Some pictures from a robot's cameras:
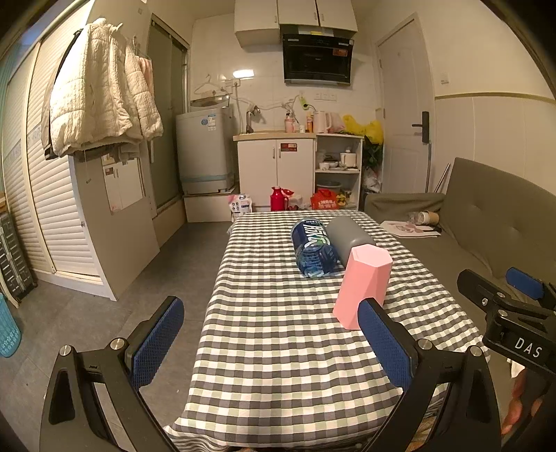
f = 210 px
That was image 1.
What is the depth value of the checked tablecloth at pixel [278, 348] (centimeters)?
~22.7 centimetres
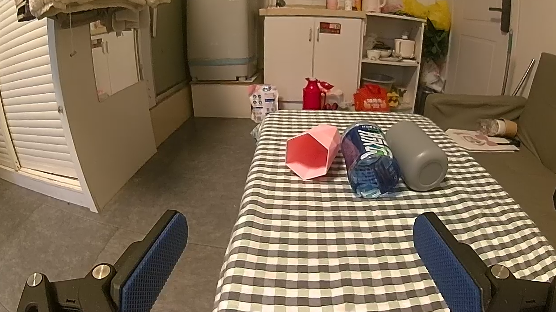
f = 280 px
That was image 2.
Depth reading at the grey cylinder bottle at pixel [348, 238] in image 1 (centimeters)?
~34.9 centimetres
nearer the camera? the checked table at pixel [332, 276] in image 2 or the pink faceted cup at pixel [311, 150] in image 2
The checked table
